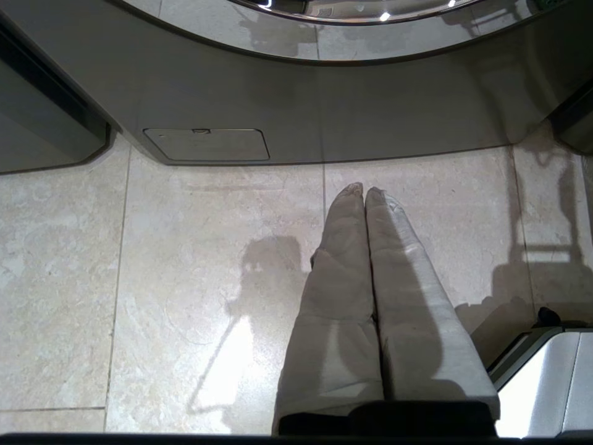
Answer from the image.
Query: Which is closer to the camera if you compare the surface at 449,236 and the surface at 538,361?
Result: The surface at 538,361.
Query: What is the direct line distance between the surface at 9,345 and the surface at 143,110?
Result: 0.448 m.
Query: Depth of the surface at 520,66 from the viewer?
Result: 0.436 m.
Query: Could you estimate how far the surface at 576,148 is from the camera?
Result: 0.658 m.
Query: distance from camera to the surface at 9,345?
Result: 0.669 m.
Query: From this vantage point, how far off is the surface at 143,110?
Result: 0.518 m.
Query: how far is it the surface at 538,361 to the surface at 360,166
Result: 0.412 m.
Query: Give me the depth of the surface at 360,166.
Result: 0.693 m.
